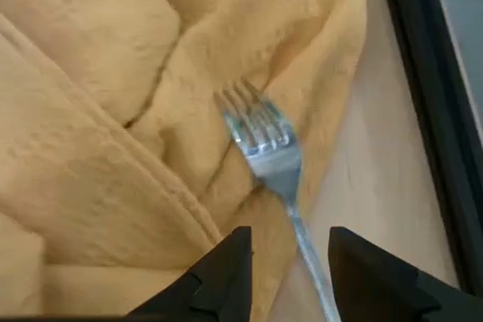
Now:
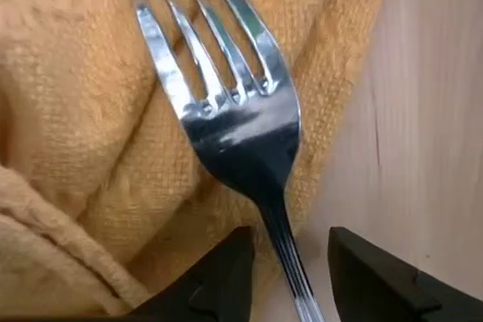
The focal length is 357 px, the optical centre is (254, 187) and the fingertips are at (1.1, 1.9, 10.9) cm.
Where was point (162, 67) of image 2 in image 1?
[235, 134]
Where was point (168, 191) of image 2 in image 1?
[235, 194]
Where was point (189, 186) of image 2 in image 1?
[246, 192]
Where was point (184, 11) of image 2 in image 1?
[244, 110]
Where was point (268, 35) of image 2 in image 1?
[285, 120]
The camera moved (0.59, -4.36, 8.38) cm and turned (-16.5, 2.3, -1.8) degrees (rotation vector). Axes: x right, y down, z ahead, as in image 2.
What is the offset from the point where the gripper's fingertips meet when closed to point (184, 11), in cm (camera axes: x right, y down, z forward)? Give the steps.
Same point in image 1: (244, 110)
Lens distortion: small
Corrected for the turn = (244, 110) rotated by (16.5, -2.3, 1.8) degrees = (232, -9)
Shift in x = 232 − 184 = 48 px
Pixels from centre = 232 − 254 = -22 px
Depth = (focal length × move right − pixels from centre × move ahead) / shift = (357 × 0.59 − (-22) × 8.38) / 48 = (210.63 − (-184.36)) / 48 = 394.99 / 48 = 8.2 cm
Right of the camera = (x − centre x) × depth / focal length = (184 − 254) × 8.2 / 357 = -1.6 cm
Down from the camera = (y − centre y) × depth / focal length = (11 − 187) × 8.2 / 357 = -4.0 cm
From the fingertips = (right, down, depth) − fingertips = (-1.6, -4.0, 8.2) − (1.1, 1.9, 10.9) = (-2.7, -5.9, -2.7) cm
Would the fingertips close on that exact spot? no
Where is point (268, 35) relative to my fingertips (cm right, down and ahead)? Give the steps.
Same point in image 1: (285, 120)
Lens distortion: too large to triangulate
Estimated depth ≈ 9.3 cm
Right of the camera = (x − centre x) × depth / focal length = (268 − 254) × 9.3 / 357 = 0.4 cm
Down from the camera = (y − centre y) × depth / focal length = (35 − 187) × 9.3 / 357 = -4.0 cm
From the fingertips = (right, down, depth) − fingertips = (0.4, -4.0, 9.3) − (1.1, 1.9, 10.9) = (-0.7, -5.9, -1.6) cm
Would the fingertips close on that exact spot? no
